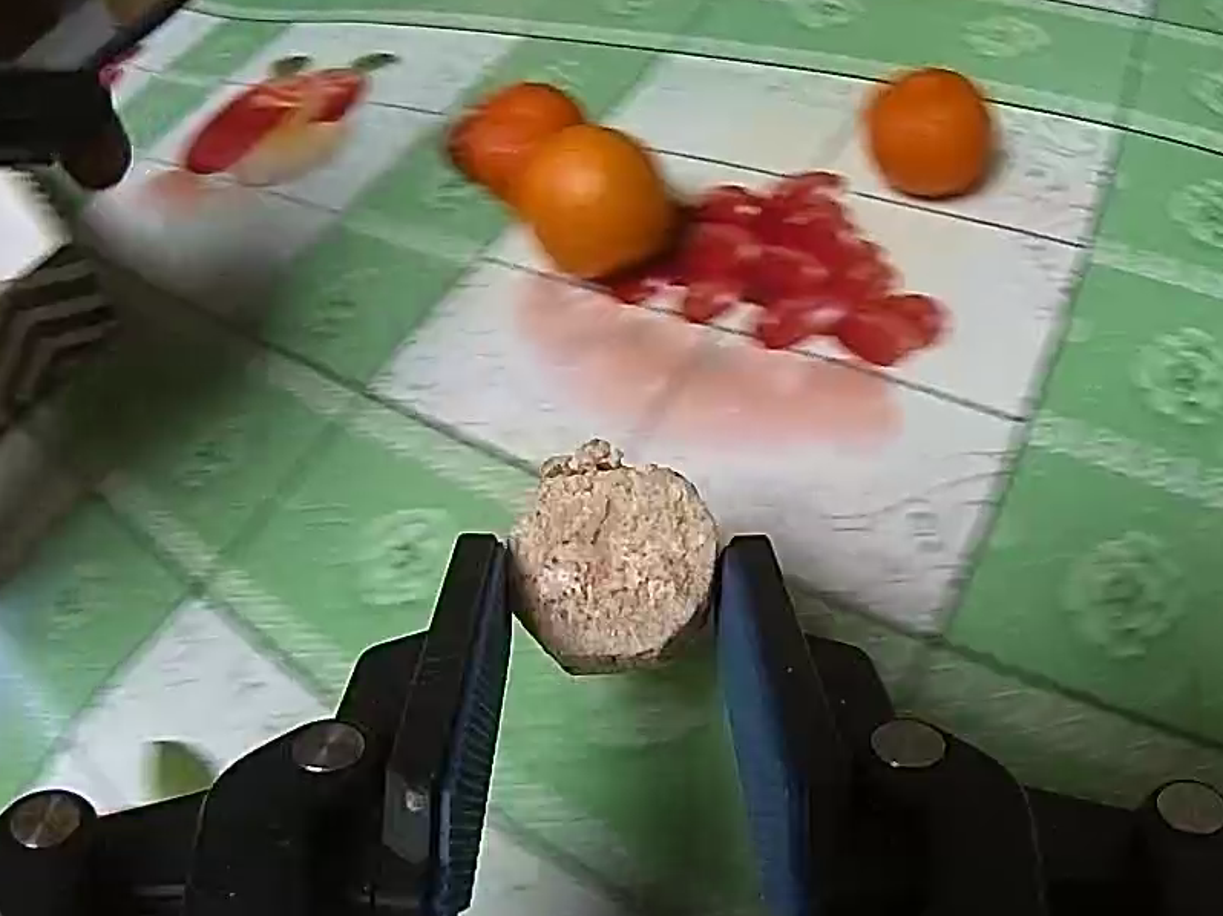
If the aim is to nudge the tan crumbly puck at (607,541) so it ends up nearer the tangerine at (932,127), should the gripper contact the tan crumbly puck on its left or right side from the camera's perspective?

left

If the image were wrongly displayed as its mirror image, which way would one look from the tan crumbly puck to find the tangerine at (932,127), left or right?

left

